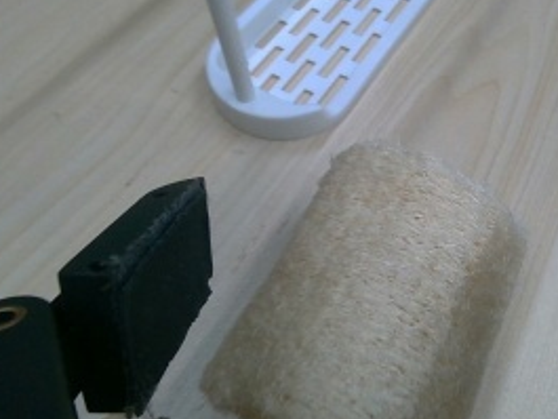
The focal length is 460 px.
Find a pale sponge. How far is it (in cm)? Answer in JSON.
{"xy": [359, 344], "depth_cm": 9.6}
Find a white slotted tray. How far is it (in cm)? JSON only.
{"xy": [323, 26], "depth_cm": 22.6}
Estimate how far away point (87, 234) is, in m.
0.17
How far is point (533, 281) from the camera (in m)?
0.16
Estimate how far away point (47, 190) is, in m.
0.18
